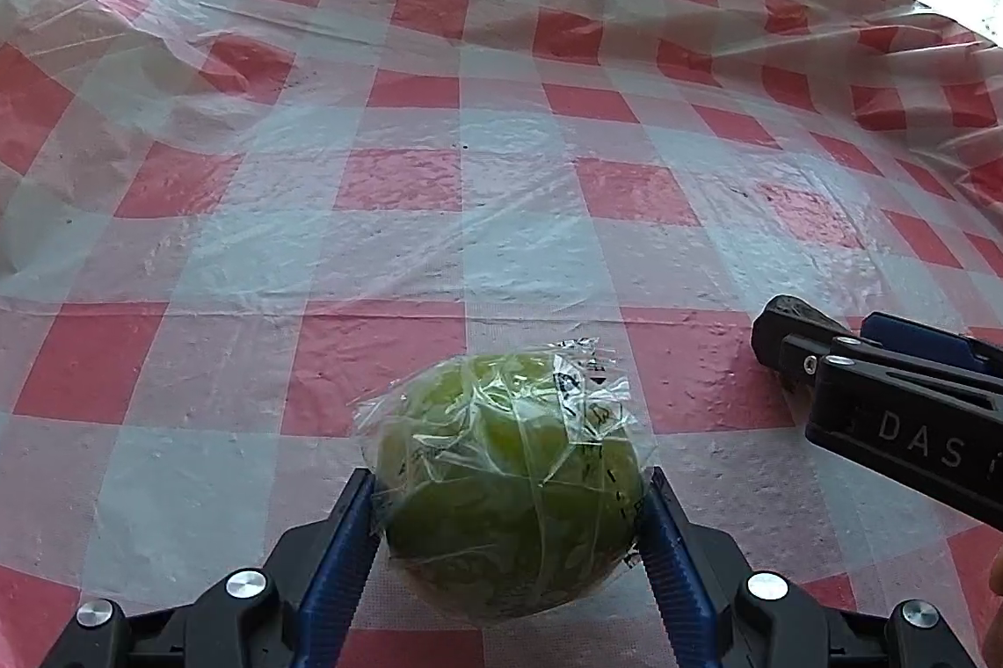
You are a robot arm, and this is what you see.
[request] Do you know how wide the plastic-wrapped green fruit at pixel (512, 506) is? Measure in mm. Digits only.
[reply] 49
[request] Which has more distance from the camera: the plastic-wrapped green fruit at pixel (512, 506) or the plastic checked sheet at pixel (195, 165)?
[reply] plastic checked sheet
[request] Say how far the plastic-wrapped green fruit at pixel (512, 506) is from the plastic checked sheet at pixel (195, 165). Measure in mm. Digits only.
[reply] 247
